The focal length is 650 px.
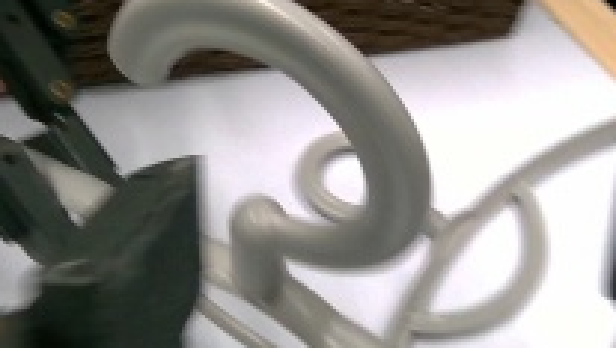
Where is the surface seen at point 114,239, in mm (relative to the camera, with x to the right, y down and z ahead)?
(-22, 7, 76)

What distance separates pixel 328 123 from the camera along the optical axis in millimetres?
377

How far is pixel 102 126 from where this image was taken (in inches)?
14.03

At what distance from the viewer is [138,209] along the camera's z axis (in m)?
0.084

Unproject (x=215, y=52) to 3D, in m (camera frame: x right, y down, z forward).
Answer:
(-0.053, -0.070, 0.374)

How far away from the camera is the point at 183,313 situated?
8.9 centimetres

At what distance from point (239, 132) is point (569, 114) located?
0.695 feet

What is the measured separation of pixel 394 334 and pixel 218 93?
17.8cm

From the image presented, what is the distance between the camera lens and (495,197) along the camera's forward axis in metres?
0.347

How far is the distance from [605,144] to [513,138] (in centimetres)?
6.2

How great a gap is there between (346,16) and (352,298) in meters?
0.177

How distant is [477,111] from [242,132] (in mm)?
147

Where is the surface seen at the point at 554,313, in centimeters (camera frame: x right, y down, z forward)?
(11.9, 6.7, 30.7)

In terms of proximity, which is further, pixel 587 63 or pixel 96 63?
pixel 587 63

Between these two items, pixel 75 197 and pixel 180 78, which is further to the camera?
pixel 180 78

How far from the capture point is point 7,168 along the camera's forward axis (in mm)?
191

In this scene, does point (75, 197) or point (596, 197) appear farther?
point (596, 197)

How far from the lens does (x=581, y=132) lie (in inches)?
15.60

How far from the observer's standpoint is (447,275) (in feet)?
1.035

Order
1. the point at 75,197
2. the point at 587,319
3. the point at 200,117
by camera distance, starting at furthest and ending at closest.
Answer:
1. the point at 200,117
2. the point at 587,319
3. the point at 75,197

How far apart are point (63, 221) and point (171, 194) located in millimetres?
124

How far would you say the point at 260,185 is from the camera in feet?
1.115

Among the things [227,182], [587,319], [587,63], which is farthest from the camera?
[587,63]
